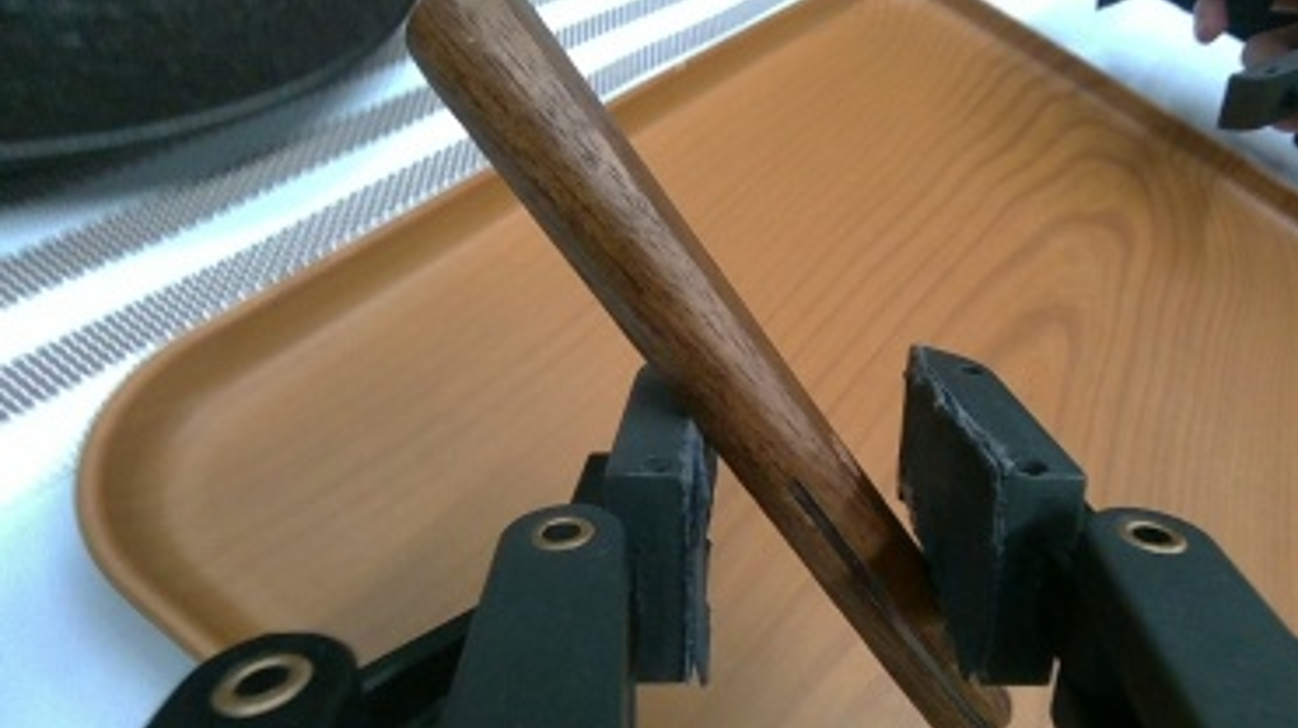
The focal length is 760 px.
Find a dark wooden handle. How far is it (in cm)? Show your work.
Pixel: (649, 260)
Edges: (675, 389), (758, 326)
Size in pixels = √((758 − 675)² + (389 − 326)²) = 104 px
Actual size ≈ 1.2 cm
Distance = focal length × actual size / size in pixels = 760 × 1.2 / 104 = 8.8 cm
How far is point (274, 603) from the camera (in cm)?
12.3
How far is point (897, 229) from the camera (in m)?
0.24
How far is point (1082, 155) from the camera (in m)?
0.31
